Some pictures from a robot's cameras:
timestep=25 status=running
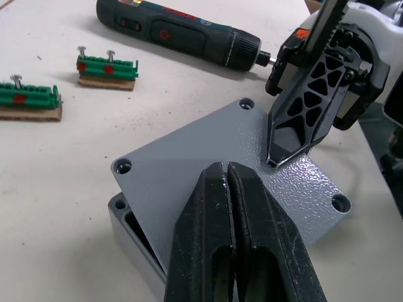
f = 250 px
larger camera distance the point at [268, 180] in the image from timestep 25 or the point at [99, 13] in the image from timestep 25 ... The point at [99, 13] in the image from timestep 25
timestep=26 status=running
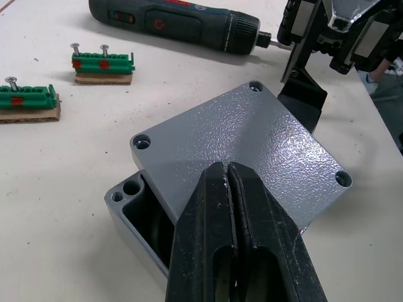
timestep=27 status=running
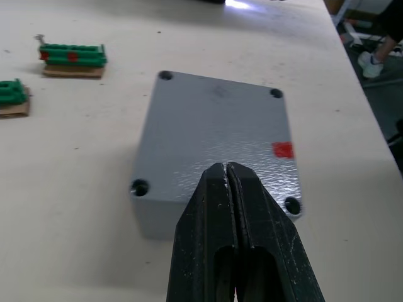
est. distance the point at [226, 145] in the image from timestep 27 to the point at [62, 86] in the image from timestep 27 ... 14 centimetres
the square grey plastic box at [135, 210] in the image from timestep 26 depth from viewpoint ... 11 centimetres
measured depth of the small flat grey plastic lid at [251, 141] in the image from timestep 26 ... 11 centimetres
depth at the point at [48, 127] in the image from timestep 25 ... 17 centimetres
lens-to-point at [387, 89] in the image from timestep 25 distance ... 15 centimetres
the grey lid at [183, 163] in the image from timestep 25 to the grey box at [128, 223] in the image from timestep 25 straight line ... 3 centimetres
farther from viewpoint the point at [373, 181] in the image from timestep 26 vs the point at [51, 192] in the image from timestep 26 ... The point at [373, 181] in the image from timestep 26
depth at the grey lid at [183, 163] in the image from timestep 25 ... 11 centimetres
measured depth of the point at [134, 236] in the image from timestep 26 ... 10 centimetres
